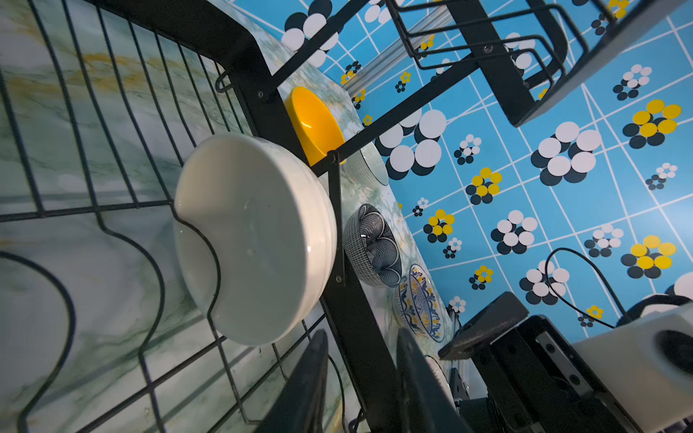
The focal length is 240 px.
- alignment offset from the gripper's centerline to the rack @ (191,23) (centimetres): left by 15, up by 13
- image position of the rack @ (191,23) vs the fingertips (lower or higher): higher
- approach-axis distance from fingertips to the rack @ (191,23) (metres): 0.21
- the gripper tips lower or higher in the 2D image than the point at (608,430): higher
